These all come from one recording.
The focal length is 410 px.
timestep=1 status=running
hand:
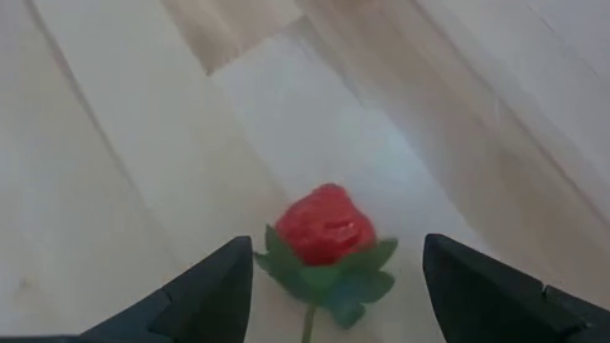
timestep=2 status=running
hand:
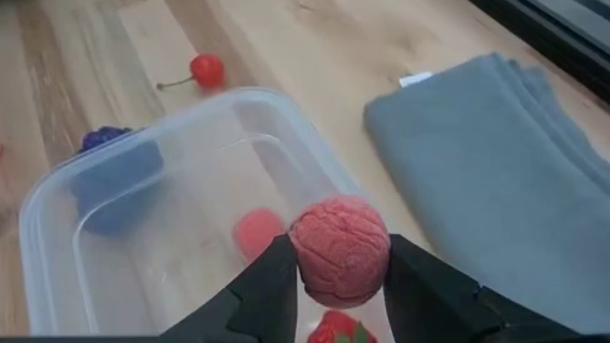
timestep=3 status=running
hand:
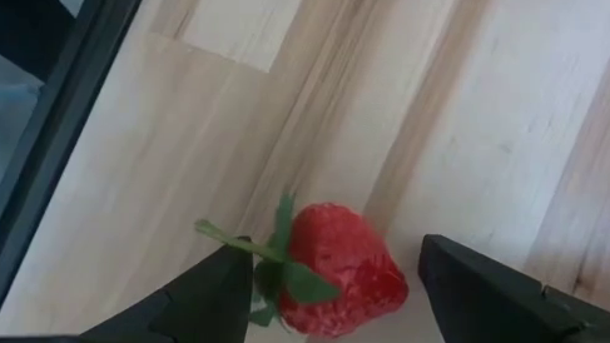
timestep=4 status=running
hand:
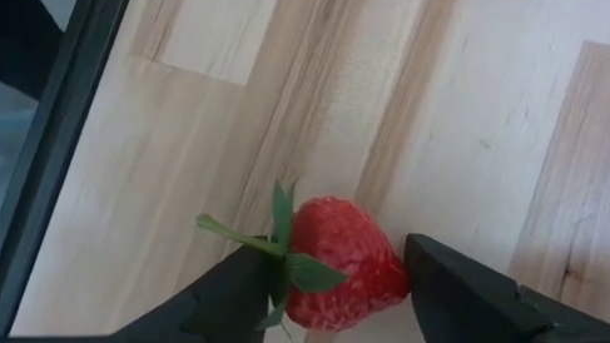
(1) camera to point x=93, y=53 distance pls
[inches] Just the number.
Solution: 5.4
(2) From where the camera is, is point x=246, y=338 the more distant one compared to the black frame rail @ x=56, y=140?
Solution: no
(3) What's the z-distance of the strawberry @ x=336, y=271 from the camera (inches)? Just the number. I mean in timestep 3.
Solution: 3.8
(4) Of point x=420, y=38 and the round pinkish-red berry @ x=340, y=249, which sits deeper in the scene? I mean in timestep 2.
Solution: point x=420, y=38
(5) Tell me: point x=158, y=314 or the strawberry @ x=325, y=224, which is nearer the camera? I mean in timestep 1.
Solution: point x=158, y=314
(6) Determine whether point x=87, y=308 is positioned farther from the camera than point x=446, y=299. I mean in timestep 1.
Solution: yes
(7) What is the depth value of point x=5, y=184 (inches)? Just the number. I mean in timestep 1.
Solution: 5.9
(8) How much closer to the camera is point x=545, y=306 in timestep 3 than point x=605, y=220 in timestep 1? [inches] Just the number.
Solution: 2.4
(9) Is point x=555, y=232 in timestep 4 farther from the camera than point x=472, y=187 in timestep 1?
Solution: no
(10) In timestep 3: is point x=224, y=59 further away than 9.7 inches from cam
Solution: no
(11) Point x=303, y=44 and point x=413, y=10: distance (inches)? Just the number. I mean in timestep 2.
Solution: 4.0
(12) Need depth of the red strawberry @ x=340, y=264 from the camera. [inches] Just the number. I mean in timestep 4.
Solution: 3.8
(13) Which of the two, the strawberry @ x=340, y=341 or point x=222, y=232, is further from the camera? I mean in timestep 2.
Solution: point x=222, y=232
